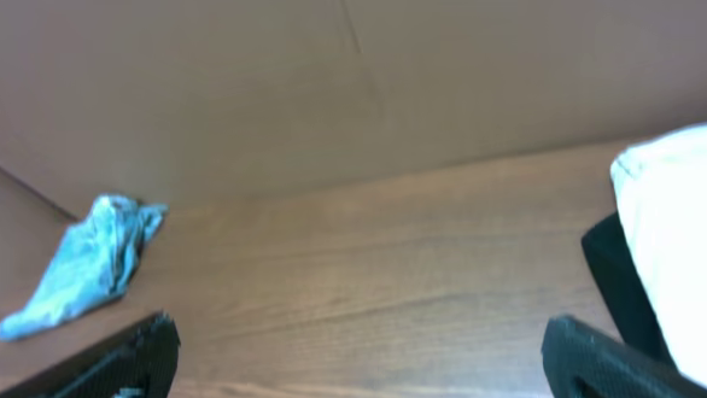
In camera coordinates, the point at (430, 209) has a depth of 63.0 cm.
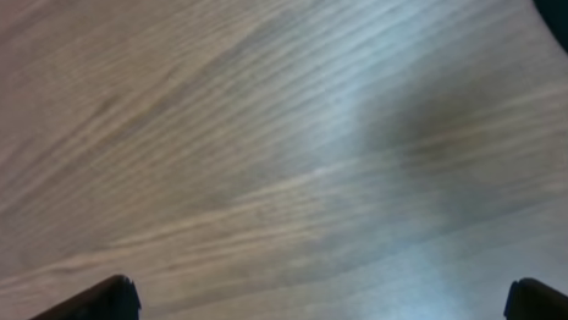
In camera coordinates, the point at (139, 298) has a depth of 39.7 cm.
